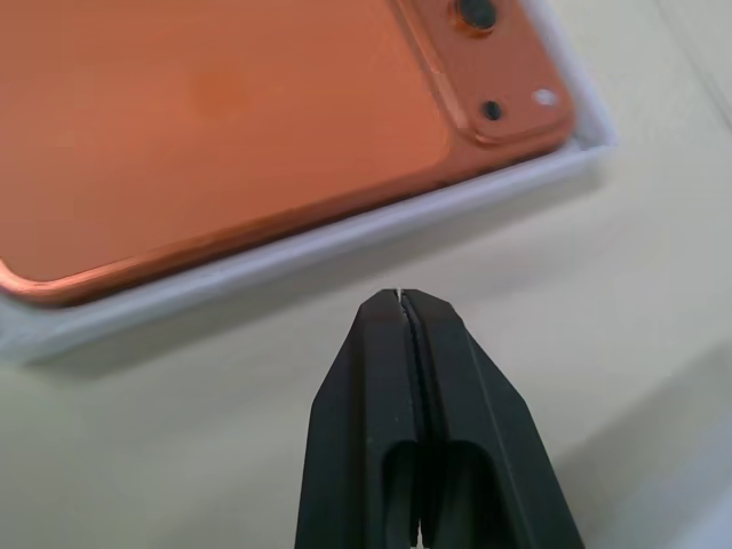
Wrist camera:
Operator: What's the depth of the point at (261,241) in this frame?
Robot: 11.9cm
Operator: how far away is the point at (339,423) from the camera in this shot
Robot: 6.3cm
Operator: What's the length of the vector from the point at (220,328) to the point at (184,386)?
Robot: 1.6cm
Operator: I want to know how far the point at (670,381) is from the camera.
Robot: 14.9cm
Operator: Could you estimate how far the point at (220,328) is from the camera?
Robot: 11.5cm
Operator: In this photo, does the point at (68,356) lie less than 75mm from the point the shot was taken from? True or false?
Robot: false
